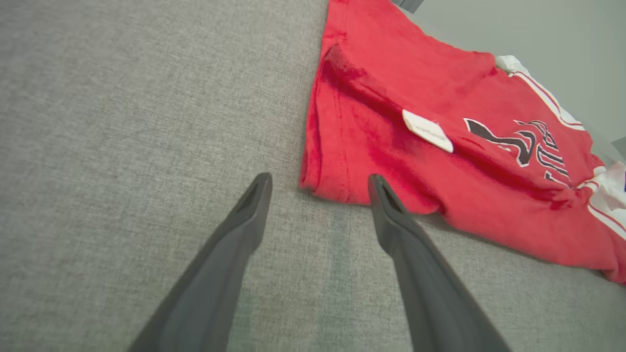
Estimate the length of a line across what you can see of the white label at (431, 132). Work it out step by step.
Actual size ≈ 3.2 cm
Edges: (402, 115), (452, 144)
Apparent size = √((452 − 402)² + (144 − 115)²) = 58 px
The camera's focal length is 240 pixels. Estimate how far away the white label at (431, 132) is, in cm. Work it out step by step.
Depth = focal length × actual size ÷ apparent size = 240 × 3.2 ÷ 58 = 13.2 cm
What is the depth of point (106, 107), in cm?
11.0
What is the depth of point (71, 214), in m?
0.091
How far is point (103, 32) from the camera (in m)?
0.125
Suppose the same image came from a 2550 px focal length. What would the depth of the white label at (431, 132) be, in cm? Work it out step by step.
Depth = focal length × actual size ÷ apparent size = 2550 × 3.2 ÷ 58 = 140.7 cm
